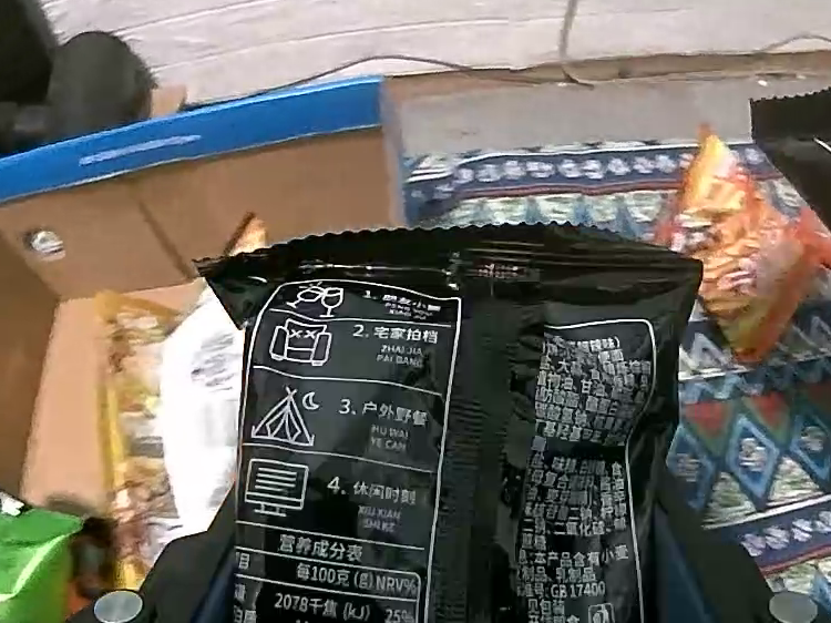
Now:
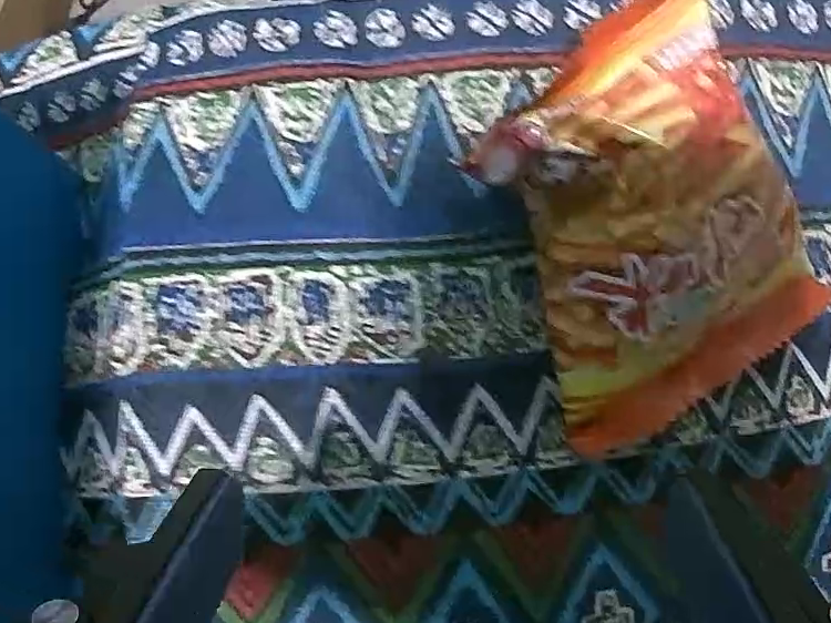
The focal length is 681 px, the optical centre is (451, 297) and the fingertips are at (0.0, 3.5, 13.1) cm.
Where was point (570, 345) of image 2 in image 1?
[723, 313]
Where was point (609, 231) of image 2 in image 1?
[728, 254]
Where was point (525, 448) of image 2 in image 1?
[726, 362]
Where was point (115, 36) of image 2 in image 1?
[425, 166]
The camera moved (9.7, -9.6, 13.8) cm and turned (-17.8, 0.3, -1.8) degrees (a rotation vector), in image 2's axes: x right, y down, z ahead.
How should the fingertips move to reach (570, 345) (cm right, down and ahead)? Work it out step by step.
Same point in image 1: (723, 313)
Lens distortion: small
Corrected for the turn = (723, 313) rotated by (17.8, -0.3, 1.8) degrees = (732, 105)
Shift in y = 105 − 345 = -240 px
Pixels from centre = 105 − 297 = -192 px
Depth = (focal length × move down − pixels from centre × move ahead) / shift = (681 × (-9.6) − (-192) × 13.8) / (-240) = (-6537.6 − (-2649.6)) / (-240) = -3888 / (-240) = 16.2 cm
Right of the camera = (x − centre x) × depth / focal length = (570 − 451) × 16.2 / 681 = 2.8 cm
Down from the camera = (y − centre y) × depth / focal length = (345 − 297) × 16.2 / 681 = 1.1 cm
Offset = (right, down, depth) − fingertips = (2.8, 1.1, 16.2) − (0.0, 3.5, 13.1) = (2.8, -2.4, 3.1) cm
Between the fingers? no
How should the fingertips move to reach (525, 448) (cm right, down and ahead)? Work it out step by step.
Same point in image 1: (726, 362)
Lens distortion: large, but it has little effect on this depth
Corrected for the turn = (726, 362) rotated by (17.8, -0.3, 1.8) degrees = (728, 157)
Shift in y = 157 − 448 = -291 px
Pixels from centre = 157 − 297 = -140 px
Depth = (focal length × move down − pixels from centre × move ahead) / shift = (681 × (-9.6) − (-140) × 13.8) / (-291) = (-6537.6 − (-1932)) / (-291) = -4605.6 / (-291) = 15.8 cm
Right of the camera = (x − centre x) × depth / focal length = (525 − 451) × 15.8 / 681 = 1.7 cm
Down from the camera = (y − centre y) × depth / focal length = (448 − 297) × 15.8 / 681 = 3.5 cm
Offset = (right, down, depth) − fingertips = (1.7, 3.5, 15.8) − (0.0, 3.5, 13.1) = (1.7, 0.0, 2.7) cm
Between the fingers? no
